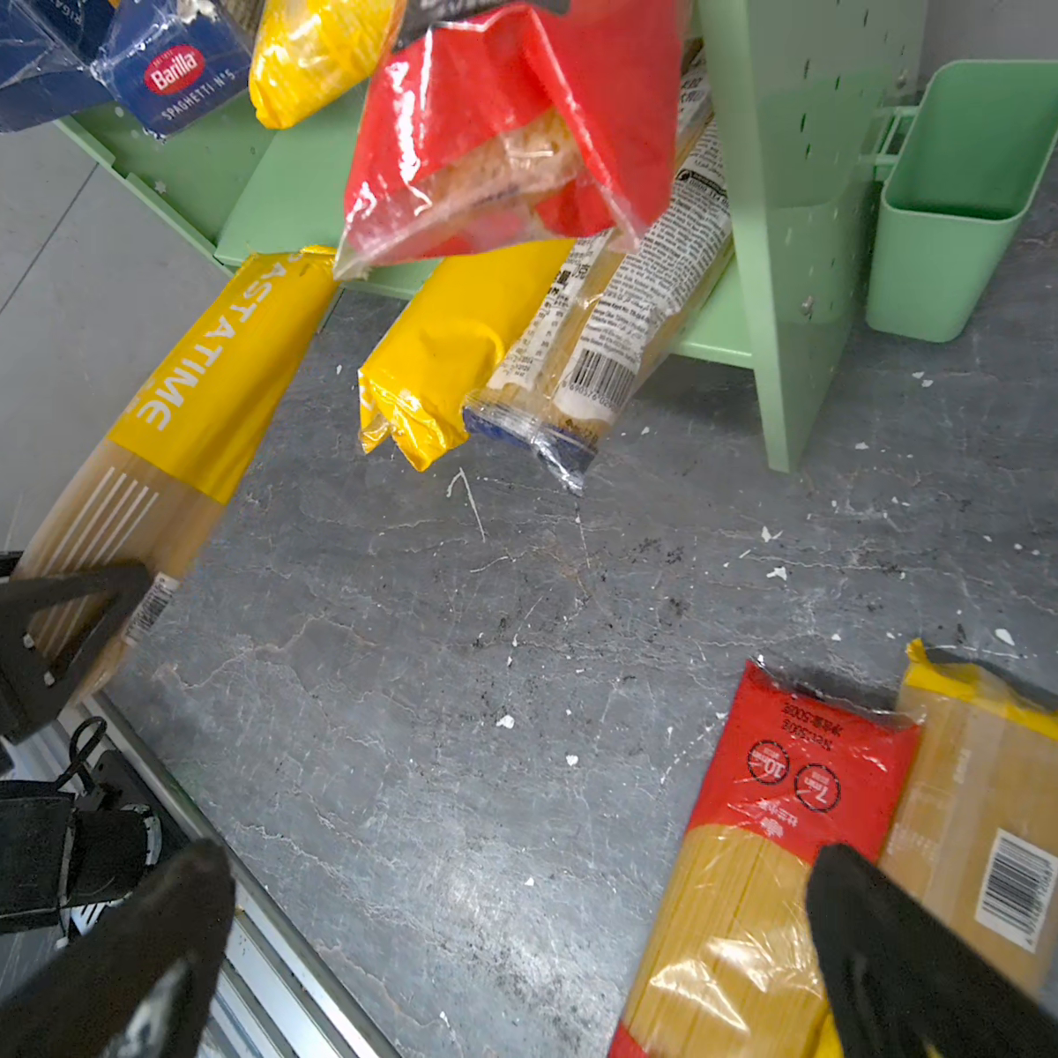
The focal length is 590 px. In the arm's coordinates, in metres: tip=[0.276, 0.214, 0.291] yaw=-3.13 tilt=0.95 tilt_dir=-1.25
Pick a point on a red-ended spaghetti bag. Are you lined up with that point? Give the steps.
Red-ended spaghetti bag: pixel (520, 104)
Going straight down, the gripper lands at: (721, 832)
Offset right in the picture ≈ 0.009 m (measured parallel to the ground, though from here the point appears left of the landing spot)
Offset up in the picture ≈ 0.132 m
Picture right, in the arm's axes = (cos(yaw), sin(yaw)) = (cos(-3.13), sin(-3.13)) = (-1.000, -0.012)
Picture up, in the arm's axes = (-sin(yaw), cos(yaw)) = (0.012, -1.000)
Move = offset right × picture right + offset up × picture up = 0.009 × (-1.000, -0.012) + 0.132 × (0.012, -1.000) = (-0.007, -0.132) m
Target = tip + move = (0.276, 0.214) + (-0.007, -0.132) = (0.269, 0.082) m
Distance to move = √((-0.007)² + (-0.132)²) = 0.132 m
Lined up (within 0.02 m)? 0.132 ≥ 0.02, so no
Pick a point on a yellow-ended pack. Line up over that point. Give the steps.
Yellow-ended pack: pixel (438, 354)
Going straight down, the gripper lands at: (721, 832)
Offset right in the picture ≈ -0.101 m
Offset up in the picture ≈ 0.212 m
Picture right, in the arm's axes = (cos(yaw), sin(yaw)) = (cos(-3.13), sin(-3.13)) = (-1.000, -0.012)
Picture up, in the arm's axes = (-sin(yaw), cos(yaw)) = (0.012, -1.000)
Move = offset right × picture right + offset up × picture up = -0.101 × (-1.000, -0.012) + 0.212 × (0.012, -1.000) = (0.104, -0.211) m
Target = tip + move = (0.276, 0.214) + (0.104, -0.211) = (0.380, 0.003) m
Distance to move = √(0.104² + (-0.211)²) = 0.235 m
Already lined up (within 0.02 m)? 0.235 ≥ 0.02, so no
